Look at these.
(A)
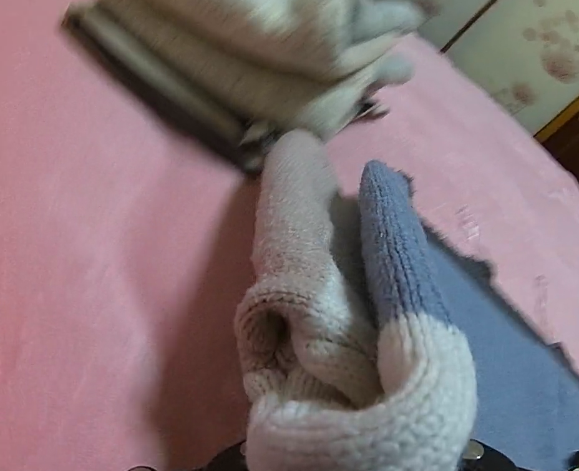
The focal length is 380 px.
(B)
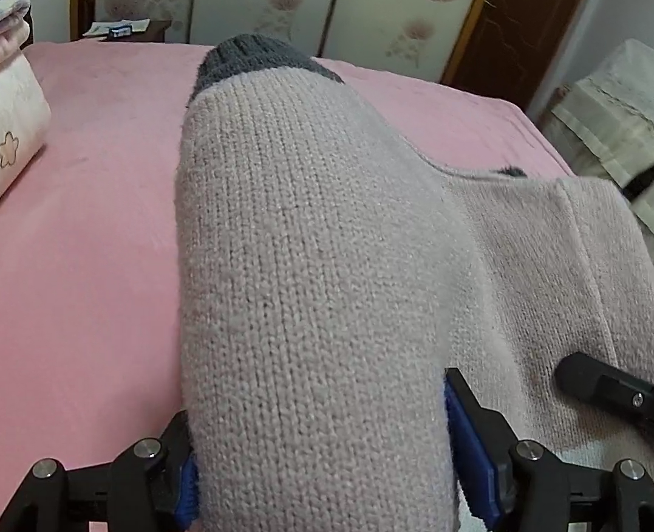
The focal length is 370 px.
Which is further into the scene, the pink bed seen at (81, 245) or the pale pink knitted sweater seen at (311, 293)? the pink bed
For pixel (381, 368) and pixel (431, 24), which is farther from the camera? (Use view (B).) pixel (431, 24)
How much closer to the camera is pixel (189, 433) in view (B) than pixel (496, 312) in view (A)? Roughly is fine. 0.16 m
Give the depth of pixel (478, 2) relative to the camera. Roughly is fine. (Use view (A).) 1.57 m
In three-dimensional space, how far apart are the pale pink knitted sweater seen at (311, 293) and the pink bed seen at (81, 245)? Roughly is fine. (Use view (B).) 0.54 m
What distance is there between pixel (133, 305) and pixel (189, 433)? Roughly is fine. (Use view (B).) 0.41 m
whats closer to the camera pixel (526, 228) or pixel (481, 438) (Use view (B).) pixel (481, 438)
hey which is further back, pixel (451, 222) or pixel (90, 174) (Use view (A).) pixel (451, 222)
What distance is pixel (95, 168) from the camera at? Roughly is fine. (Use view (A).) 0.17 m
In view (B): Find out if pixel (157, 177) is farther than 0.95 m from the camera nope
